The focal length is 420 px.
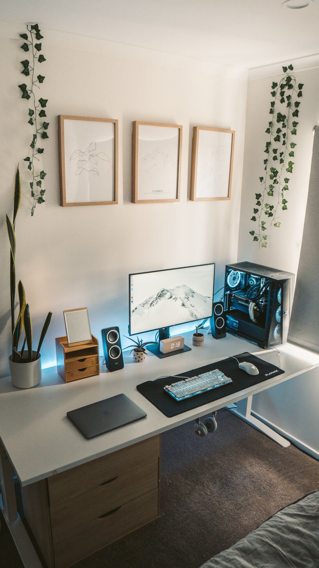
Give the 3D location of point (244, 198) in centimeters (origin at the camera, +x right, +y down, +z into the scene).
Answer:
(57, -57, 277)

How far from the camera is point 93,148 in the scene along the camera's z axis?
2079 mm

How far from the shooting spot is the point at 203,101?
245cm

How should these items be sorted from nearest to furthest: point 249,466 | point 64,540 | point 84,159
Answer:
1. point 64,540
2. point 84,159
3. point 249,466

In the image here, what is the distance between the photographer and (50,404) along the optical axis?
5.99 feet

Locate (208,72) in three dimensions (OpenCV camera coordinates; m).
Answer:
(0.28, -1.23, 2.42)

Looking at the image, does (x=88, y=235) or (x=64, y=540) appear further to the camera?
(x=88, y=235)

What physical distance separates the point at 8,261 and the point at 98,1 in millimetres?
1144

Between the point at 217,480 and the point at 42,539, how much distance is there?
995mm

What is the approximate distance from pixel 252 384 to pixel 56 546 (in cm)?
109

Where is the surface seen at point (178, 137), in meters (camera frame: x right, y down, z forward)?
(0.11, -0.83, 2.36)

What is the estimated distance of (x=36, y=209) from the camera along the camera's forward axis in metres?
2.00

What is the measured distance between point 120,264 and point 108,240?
0.16 metres

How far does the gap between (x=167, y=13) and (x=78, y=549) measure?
2.21m

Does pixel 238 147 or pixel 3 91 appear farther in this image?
pixel 238 147

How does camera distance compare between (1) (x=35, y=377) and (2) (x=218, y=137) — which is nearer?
(1) (x=35, y=377)

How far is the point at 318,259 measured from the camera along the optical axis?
2.32 meters

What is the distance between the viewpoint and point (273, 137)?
2.52 m

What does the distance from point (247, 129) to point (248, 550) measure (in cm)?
231

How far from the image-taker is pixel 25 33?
1791 mm

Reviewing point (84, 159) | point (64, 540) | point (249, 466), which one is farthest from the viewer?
point (249, 466)

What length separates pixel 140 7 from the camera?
1600mm

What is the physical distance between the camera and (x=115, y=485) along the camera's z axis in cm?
175
